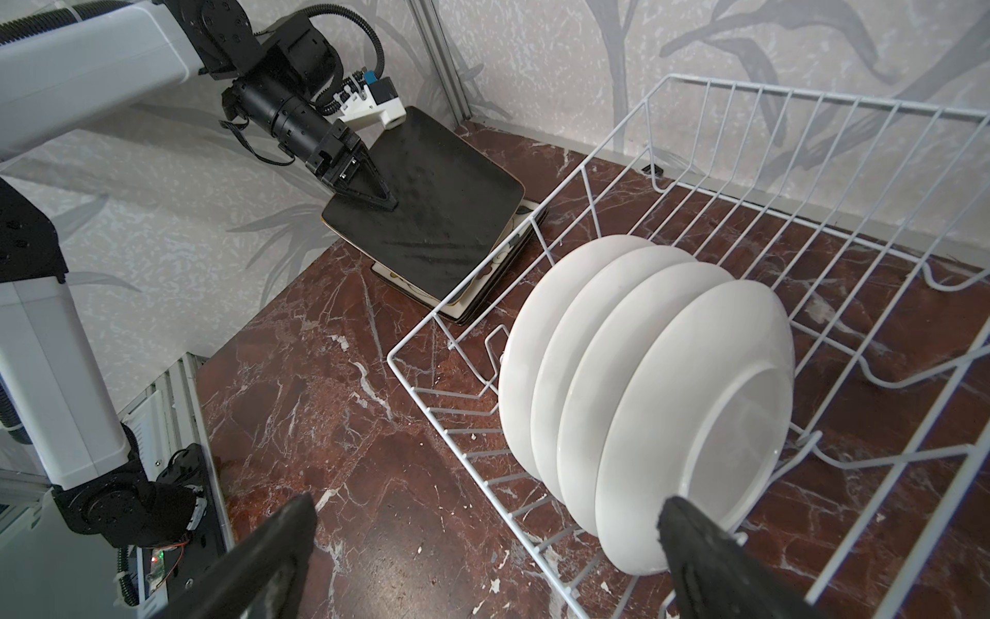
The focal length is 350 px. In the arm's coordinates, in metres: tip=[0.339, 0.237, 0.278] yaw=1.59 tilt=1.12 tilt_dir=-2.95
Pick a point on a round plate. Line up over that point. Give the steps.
Round plate: pixel (703, 413)
Where the gripper would land: (582, 557)
Gap right in the picture ≈ 0.090 m
Gap up in the picture ≈ 0.054 m
Picture right, in the arm's axes = (cos(yaw), sin(yaw)) = (cos(1.59), sin(1.59)) = (-0.019, 1.000)
Picture up, in the arm's axes = (-sin(yaw), cos(yaw)) = (-1.000, -0.019)
Move = gap right · picture right + gap up · picture up = 0.090 · (-0.019, 1.000) + 0.054 · (-1.000, -0.019) = (-0.056, 0.089) m
Target = tip + move = (0.339, 0.237) + (-0.056, 0.089) = (0.283, 0.326) m
Length of the move = √((-0.056)² + 0.089²) = 0.105 m
Lined up before the move (within 0.02 m)? 0.105 ≥ 0.02, so no
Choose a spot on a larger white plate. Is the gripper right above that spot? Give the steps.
Larger white plate: pixel (548, 302)
Where the gripper would land: (582, 557)
Gap right in the picture ≈ 0.017 m, after correcting for the viewing angle (in raw pixels, the point is left of the landing spot)
Gap up in the picture ≈ 0.124 m
Picture right, in the arm's axes = (cos(yaw), sin(yaw)) = (cos(1.59), sin(1.59)) = (-0.019, 1.000)
Picture up, in the arm's axes = (-sin(yaw), cos(yaw)) = (-1.000, -0.019)
Move = gap right · picture right + gap up · picture up = 0.017 · (-0.019, 1.000) + 0.124 · (-1.000, -0.019) = (-0.124, 0.015) m
Target = tip + move = (0.339, 0.237) + (-0.124, 0.015) = (0.215, 0.252) m
Length of the move = √((-0.124)² + 0.015²) = 0.125 m
Lined up (within 0.02 m)? 0.125 ≥ 0.02, so no
